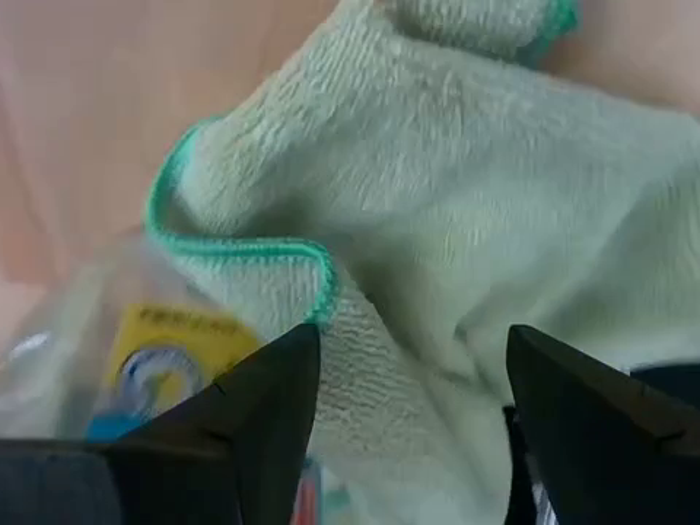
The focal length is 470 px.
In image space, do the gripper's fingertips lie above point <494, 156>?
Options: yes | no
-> no
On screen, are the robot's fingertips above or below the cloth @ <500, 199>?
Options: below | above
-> below
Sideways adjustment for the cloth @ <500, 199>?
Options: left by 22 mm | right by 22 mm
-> right by 22 mm
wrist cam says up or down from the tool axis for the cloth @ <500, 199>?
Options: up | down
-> up
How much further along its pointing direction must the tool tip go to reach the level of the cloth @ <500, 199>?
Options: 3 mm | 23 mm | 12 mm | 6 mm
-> 23 mm
